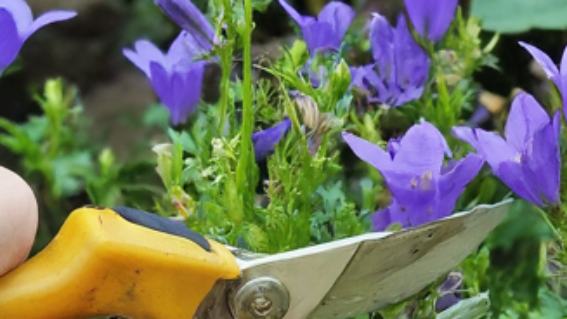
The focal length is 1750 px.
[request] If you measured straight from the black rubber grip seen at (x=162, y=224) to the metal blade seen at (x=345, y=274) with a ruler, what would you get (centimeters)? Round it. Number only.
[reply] 5
